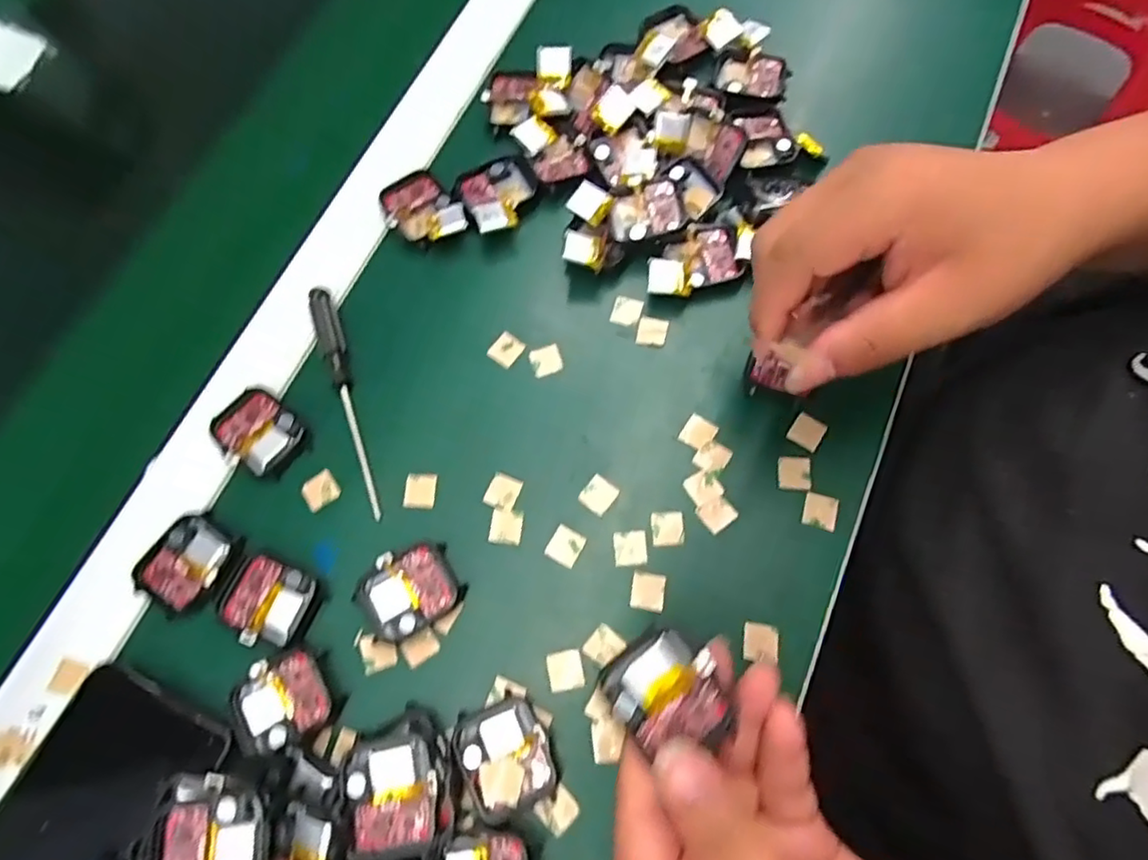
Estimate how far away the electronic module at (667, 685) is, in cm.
22.3
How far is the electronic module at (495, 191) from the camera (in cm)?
36.8
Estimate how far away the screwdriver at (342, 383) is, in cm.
33.4
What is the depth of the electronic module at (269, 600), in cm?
30.0
